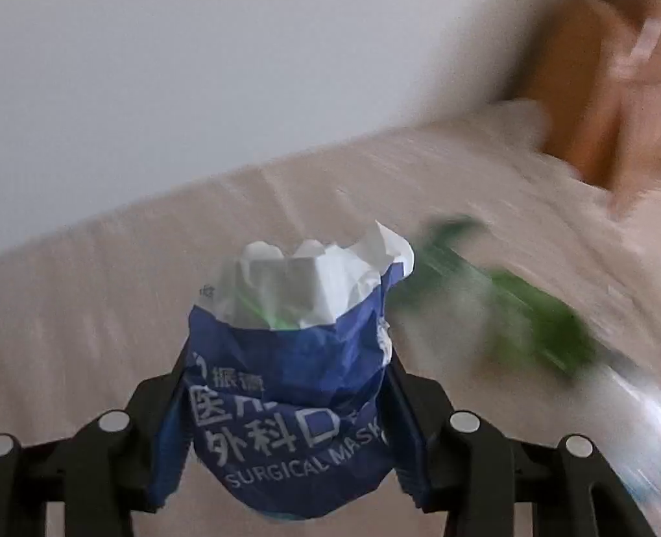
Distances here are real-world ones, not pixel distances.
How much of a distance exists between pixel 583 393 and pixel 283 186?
0.277m

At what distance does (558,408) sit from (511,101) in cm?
32.1

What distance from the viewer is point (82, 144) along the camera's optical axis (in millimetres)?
206

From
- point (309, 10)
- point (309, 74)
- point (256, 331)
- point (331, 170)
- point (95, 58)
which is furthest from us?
point (331, 170)

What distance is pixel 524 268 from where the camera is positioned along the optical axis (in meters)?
0.296

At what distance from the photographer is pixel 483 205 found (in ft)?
1.087

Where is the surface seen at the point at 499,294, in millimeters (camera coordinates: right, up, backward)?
(102, -16, -226)

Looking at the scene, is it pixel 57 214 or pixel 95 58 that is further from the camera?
pixel 57 214

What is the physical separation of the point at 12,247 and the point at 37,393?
0.386 ft

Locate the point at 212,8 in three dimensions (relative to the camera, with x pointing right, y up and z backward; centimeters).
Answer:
(-6.4, 14.9, -18.6)

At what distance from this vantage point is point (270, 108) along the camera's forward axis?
0.273 metres

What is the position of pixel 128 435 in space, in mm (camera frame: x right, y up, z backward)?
(-40, -35, -69)

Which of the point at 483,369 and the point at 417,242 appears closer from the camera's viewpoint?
the point at 483,369

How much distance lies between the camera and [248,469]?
0.084 meters

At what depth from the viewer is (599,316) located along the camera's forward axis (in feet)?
0.922

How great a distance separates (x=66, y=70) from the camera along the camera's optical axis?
0.536ft

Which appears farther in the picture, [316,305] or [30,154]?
[30,154]

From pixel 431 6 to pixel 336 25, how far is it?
3.60 inches

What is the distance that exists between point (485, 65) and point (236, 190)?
29.1 centimetres

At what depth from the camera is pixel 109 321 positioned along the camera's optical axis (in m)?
0.214

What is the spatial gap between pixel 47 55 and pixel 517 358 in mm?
315

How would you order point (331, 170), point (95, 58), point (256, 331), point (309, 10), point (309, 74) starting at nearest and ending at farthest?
point (256, 331), point (95, 58), point (309, 10), point (309, 74), point (331, 170)

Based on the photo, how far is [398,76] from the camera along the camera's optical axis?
316 mm
